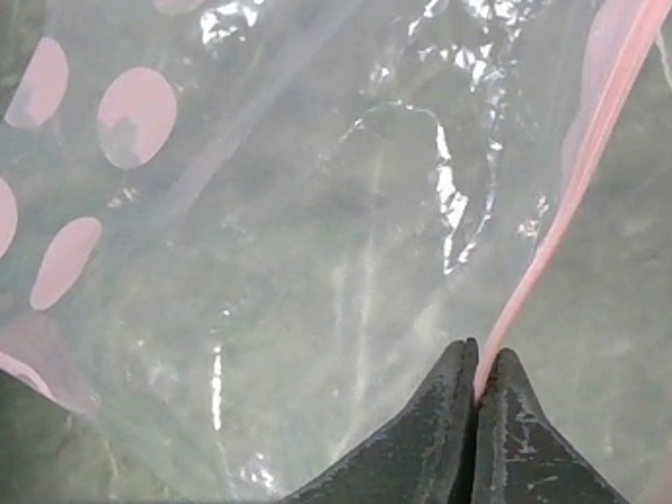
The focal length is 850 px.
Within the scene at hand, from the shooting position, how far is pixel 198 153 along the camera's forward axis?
0.388 metres

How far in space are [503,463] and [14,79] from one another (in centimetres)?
41.1

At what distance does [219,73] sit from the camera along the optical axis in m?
0.387

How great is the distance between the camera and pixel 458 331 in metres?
0.328

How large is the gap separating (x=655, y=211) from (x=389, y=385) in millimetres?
125

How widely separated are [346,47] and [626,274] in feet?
0.490

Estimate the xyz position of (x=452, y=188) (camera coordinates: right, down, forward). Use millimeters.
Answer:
(47, -25, 333)

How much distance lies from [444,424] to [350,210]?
0.826ft

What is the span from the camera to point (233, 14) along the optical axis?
0.387 meters

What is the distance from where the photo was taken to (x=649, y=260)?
11.68 inches

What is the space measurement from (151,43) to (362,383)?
0.600 ft

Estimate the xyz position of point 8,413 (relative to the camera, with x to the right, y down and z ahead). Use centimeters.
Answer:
(-14.7, 7.5, 42.9)

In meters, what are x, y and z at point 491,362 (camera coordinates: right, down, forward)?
(0.024, 0.017, 0.130)

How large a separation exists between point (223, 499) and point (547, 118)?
20.5 cm

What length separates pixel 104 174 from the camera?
0.411m

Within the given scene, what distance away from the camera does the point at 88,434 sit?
16.00 inches

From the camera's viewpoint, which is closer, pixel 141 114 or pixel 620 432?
pixel 620 432

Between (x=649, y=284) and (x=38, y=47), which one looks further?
(x=38, y=47)

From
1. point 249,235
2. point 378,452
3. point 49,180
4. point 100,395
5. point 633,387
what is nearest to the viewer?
point 378,452

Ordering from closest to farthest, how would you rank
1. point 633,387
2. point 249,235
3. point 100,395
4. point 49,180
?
point 633,387, point 249,235, point 100,395, point 49,180

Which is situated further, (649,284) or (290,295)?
(290,295)

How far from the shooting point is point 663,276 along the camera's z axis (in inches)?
11.56

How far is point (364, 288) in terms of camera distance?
34.9 centimetres
